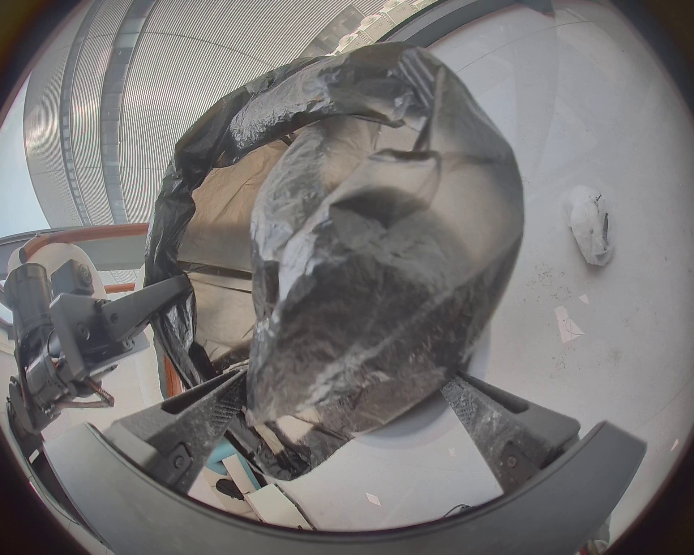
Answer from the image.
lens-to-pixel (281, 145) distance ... 52 centimetres
